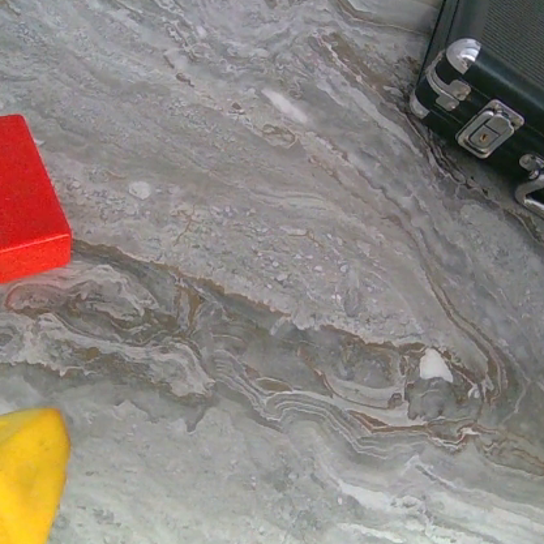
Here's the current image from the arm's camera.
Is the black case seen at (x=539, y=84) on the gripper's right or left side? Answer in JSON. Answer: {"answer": "right"}
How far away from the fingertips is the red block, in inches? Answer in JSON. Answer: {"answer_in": 6.5}
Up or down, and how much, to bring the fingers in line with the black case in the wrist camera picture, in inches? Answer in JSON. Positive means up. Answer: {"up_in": 0.9}
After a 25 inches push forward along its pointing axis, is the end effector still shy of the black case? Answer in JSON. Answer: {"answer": false}
